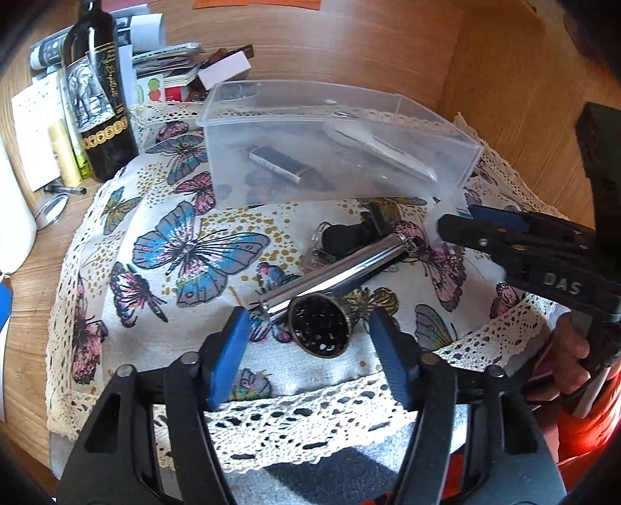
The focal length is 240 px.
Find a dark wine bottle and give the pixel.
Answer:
[97,89]

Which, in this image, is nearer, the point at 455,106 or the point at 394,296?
the point at 394,296

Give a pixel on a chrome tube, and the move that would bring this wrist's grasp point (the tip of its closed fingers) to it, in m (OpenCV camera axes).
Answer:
(333, 272), offset (0.013, -0.023, 0.000)

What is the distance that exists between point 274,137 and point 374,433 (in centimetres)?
17.4

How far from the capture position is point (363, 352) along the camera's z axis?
0.379 feet

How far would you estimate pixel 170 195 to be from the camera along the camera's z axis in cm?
17.6

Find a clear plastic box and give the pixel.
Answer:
(349, 97)

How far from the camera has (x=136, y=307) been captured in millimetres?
108

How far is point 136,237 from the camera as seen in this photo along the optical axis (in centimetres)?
13.8

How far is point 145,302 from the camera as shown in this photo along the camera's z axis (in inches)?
4.46

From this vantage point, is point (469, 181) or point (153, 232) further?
point (469, 181)

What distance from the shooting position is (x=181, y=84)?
21.5cm

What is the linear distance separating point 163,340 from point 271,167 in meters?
0.128

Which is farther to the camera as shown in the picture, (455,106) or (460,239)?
(455,106)

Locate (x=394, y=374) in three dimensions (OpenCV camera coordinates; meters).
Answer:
(0.031, 0.046, 0.077)

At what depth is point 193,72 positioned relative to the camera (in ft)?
0.737

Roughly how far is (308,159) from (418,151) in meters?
0.095

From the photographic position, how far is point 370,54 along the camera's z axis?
1.064 ft

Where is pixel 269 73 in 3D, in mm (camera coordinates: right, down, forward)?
(-71, -304, 322)

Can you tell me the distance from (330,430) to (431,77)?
1.970ft
